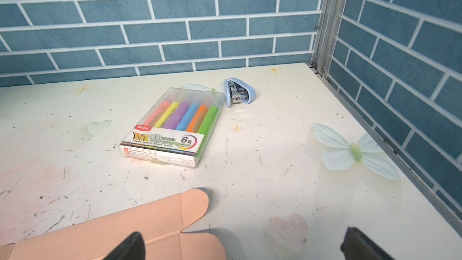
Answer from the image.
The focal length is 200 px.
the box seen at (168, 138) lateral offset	0.090 metres left
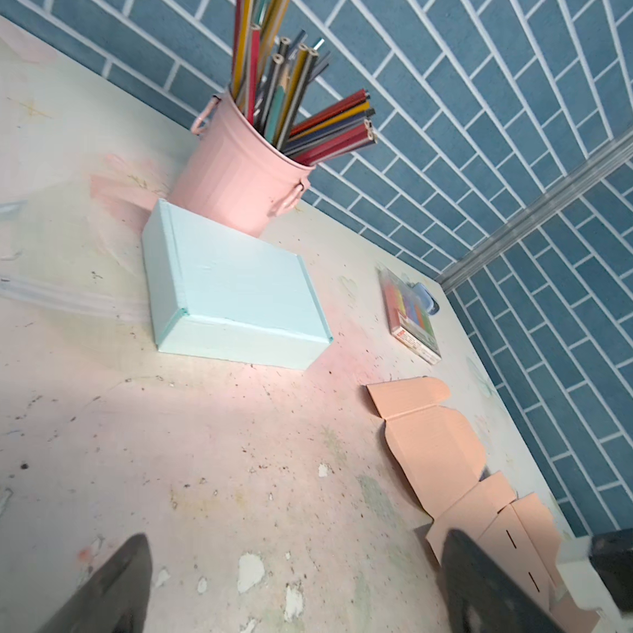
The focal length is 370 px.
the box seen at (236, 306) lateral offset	0.040 metres left
